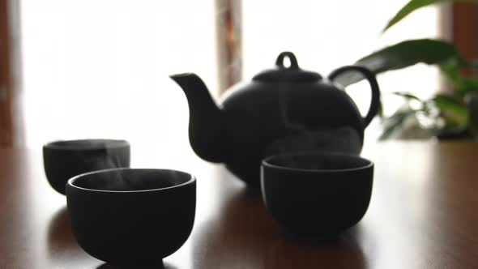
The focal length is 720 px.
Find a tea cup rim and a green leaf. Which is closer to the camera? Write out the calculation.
Tea cup rim: at (130, 168), depth ≈ 50.5 cm
Green leaf: at (403, 58), depth ≈ 75.7 cm
Comparison: 50.5 < 75.7
Answer: tea cup rim
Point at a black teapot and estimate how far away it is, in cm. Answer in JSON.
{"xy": [275, 117], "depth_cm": 63.9}
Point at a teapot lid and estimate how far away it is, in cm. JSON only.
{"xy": [287, 71], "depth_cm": 66.7}
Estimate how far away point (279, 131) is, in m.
0.64
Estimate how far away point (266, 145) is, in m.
0.64
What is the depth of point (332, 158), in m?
0.57
